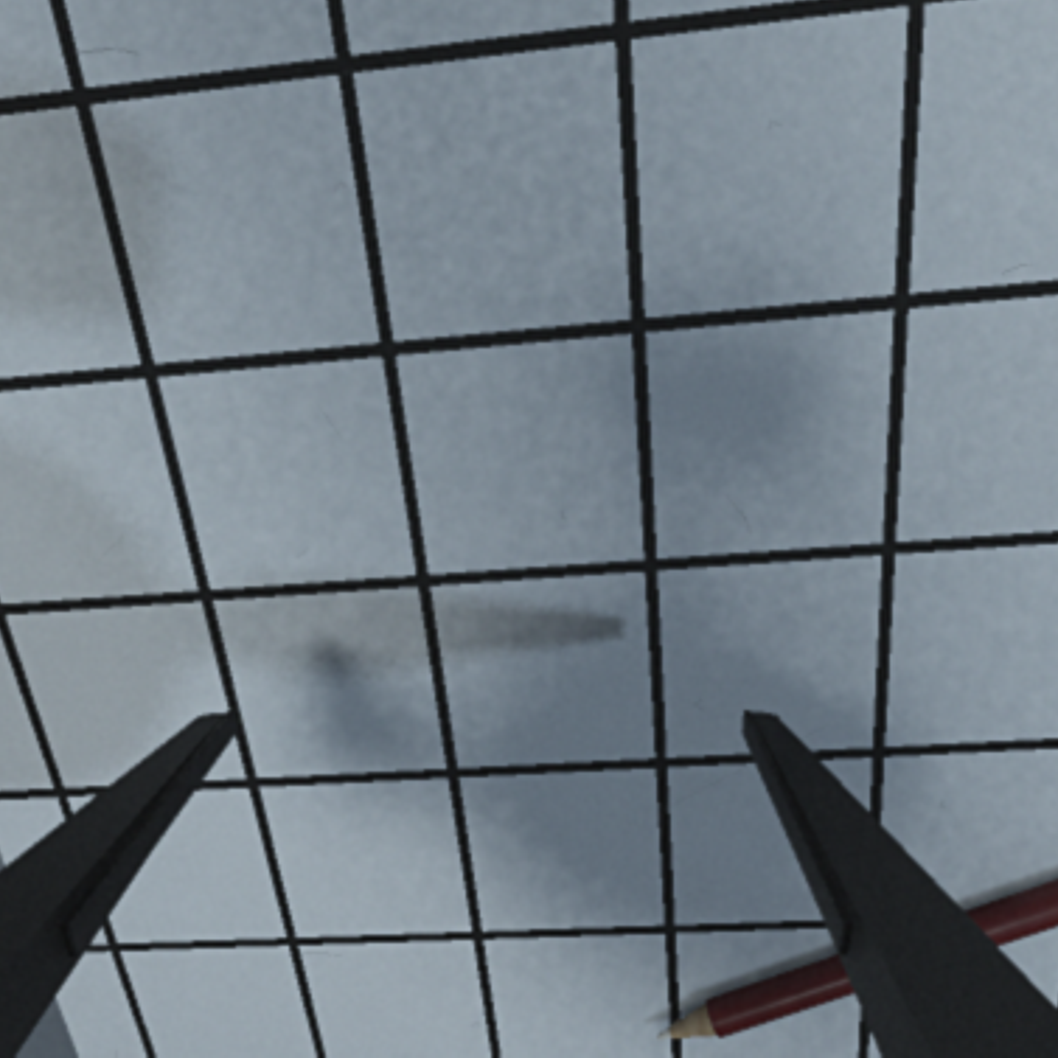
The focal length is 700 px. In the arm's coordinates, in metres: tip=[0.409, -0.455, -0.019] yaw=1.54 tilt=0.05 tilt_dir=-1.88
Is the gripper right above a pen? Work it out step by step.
Pen: pixel (994, 919)
Where the gripper would land: (510, 625)
Error right in the picture: about 0.097 m
Error up in the picture: about -0.061 m
Picture right, in the arm's axes = (cos(yaw), sin(yaw)) = (cos(1.54), sin(1.54)) = (0.031, 1.000)
Picture up, in the arm's axes = (-sin(yaw), cos(yaw)) = (-1.000, 0.031)
Move = error right * picture right + error up * picture up = 0.097 * (0.031, 1.000) + (-0.061) * (-1.000, 0.031) = (0.064, 0.095) m
New position = tip + move = (0.409, -0.455) + (0.064, 0.095) = (0.473, -0.360) m
Distance to move = sqrt(0.064^2 + 0.095^2) = 0.115 m
Lined up (within 0.02 m)? 0.115 >= 0.02, so no
